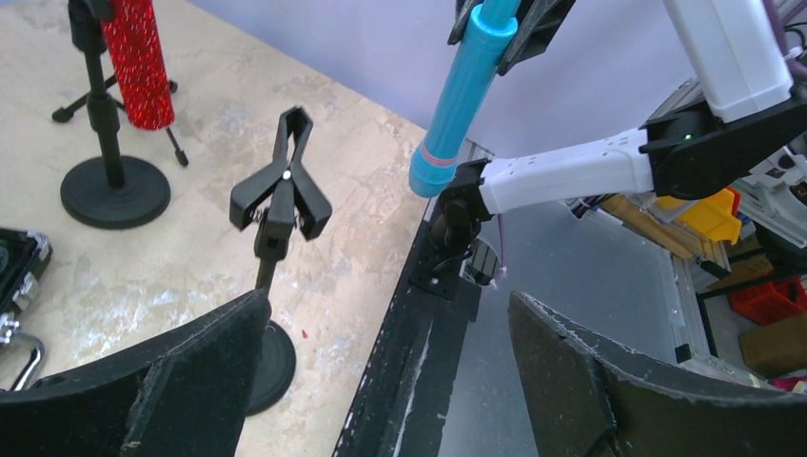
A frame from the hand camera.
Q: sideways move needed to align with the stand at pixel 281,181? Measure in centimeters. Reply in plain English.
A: The arm's lateral step to align the jaws with the stand at pixel 281,181 is 6.0 centimeters left.
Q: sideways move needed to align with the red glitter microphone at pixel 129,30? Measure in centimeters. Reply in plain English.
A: The arm's lateral step to align the jaws with the red glitter microphone at pixel 129,30 is 21.5 centimeters left.
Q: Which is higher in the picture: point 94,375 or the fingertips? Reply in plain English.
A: In the picture, the fingertips appear higher than point 94,375.
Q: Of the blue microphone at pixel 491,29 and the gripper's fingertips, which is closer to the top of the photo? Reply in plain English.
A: The blue microphone at pixel 491,29 is closer to the top edge than the gripper's fingertips.
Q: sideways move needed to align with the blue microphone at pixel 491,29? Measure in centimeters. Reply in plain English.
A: The arm's lateral step to align the jaws with the blue microphone at pixel 491,29 is 6.1 centimeters right.
